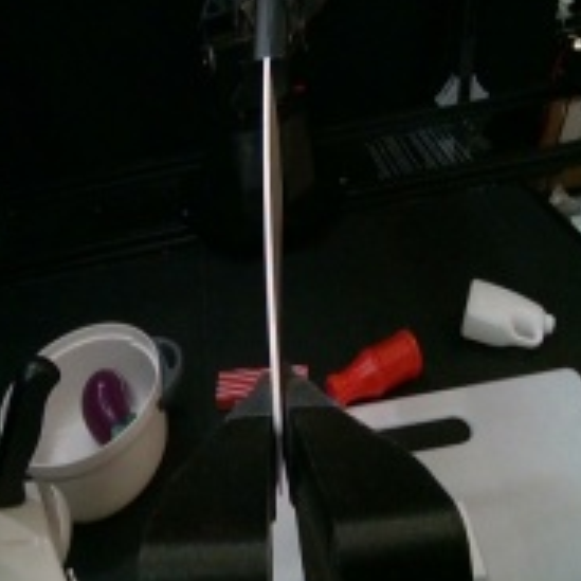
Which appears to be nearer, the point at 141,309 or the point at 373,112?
the point at 141,309

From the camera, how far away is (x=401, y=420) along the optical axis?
0.378 metres

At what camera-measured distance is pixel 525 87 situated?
80.0 centimetres

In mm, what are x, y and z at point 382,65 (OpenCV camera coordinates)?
(136, -251, 757)

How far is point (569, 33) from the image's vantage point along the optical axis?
0.834 metres

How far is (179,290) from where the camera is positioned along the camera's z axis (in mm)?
525

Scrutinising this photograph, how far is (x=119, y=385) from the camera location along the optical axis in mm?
385

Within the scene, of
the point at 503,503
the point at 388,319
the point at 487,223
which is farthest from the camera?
the point at 487,223

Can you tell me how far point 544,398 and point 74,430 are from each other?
364mm

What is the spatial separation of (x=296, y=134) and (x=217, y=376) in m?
0.246

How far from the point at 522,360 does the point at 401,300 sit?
114 mm

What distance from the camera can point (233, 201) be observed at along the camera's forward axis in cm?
57.2

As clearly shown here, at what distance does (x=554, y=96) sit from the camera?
2.564 feet

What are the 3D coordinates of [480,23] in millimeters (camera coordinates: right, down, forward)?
(279, -294, 754)

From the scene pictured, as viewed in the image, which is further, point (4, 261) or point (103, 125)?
point (103, 125)

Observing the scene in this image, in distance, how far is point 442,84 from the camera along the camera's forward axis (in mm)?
787

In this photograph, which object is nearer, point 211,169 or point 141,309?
point 141,309

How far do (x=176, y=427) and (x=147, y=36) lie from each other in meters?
0.457

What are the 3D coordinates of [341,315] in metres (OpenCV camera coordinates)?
(0.048, 0.018, 0.474)

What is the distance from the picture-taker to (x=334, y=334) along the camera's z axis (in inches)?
17.94

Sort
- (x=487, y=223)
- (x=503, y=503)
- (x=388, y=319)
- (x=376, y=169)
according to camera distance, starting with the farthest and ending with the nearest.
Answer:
1. (x=376, y=169)
2. (x=487, y=223)
3. (x=388, y=319)
4. (x=503, y=503)

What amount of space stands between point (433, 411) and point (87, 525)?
0.858 ft

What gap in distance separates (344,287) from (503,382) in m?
0.166
